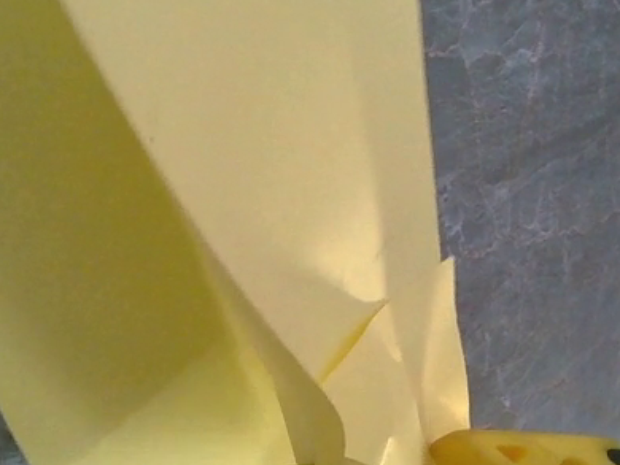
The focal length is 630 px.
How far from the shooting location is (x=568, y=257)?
200 mm

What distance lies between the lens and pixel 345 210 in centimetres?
12.7

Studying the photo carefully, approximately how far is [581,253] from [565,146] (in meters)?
0.041

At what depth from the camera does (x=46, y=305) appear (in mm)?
92

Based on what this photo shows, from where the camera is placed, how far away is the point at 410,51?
0.132 m

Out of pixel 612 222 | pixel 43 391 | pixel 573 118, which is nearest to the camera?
pixel 43 391

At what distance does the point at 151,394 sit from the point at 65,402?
0.048ft

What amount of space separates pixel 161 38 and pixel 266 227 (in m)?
0.037

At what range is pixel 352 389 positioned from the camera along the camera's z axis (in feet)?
0.455

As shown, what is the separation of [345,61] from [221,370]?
63 millimetres

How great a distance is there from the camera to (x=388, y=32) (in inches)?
4.98

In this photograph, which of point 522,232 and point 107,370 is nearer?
point 107,370

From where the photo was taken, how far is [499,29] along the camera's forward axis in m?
0.151

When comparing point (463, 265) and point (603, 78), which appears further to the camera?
point (603, 78)

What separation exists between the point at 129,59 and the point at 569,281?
16.4cm

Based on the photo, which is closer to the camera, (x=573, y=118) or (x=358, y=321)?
(x=358, y=321)

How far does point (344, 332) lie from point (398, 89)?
0.172 ft

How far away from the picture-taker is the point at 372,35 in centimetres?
12.3

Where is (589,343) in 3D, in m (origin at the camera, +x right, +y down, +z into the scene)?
(0.103, 0.041, 0.226)

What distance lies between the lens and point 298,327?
12.4 cm

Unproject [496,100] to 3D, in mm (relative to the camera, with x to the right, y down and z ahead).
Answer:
(47, -33, 156)

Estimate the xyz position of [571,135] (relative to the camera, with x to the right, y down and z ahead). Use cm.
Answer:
(7.7, -2.9, 18.4)

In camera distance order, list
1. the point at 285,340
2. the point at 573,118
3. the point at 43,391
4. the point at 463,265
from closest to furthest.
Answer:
the point at 43,391 < the point at 285,340 < the point at 463,265 < the point at 573,118
